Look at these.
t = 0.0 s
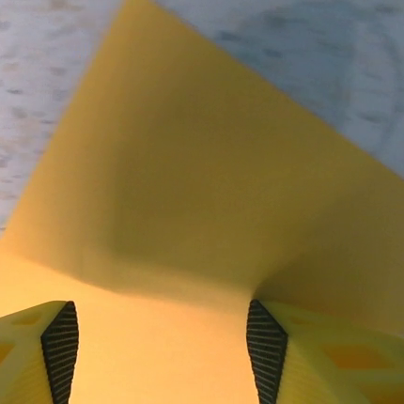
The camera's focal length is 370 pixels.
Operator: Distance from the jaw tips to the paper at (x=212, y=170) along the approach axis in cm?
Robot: The approach-axis offset between the TCP and the paper at (x=212, y=170) is 1.0 cm.
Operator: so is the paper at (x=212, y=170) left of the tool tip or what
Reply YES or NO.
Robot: NO
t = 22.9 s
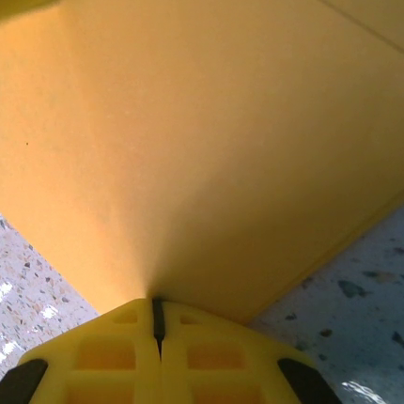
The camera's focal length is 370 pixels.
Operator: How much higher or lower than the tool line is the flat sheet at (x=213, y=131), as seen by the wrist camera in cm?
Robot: In the gripper frame, the vertical correction needed to align with the flat sheet at (x=213, y=131) is 5.1 cm up.
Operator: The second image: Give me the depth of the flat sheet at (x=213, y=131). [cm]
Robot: In camera coordinates, the flat sheet at (x=213, y=131) has a depth of 6.5 cm.
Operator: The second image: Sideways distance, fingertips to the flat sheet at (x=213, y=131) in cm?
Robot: The left/right displacement of the flat sheet at (x=213, y=131) relative to the tool tip is 0.8 cm to the right.
